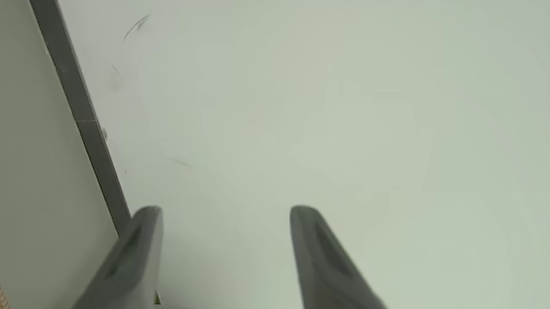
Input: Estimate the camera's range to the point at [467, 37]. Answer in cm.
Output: 63.3
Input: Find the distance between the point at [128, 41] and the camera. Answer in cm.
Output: 67.9
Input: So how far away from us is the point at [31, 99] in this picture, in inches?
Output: 25.5
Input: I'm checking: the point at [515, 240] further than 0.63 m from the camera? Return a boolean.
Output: true
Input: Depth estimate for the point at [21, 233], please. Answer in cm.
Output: 61.2
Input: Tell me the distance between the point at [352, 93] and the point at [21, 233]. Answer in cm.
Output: 55.9
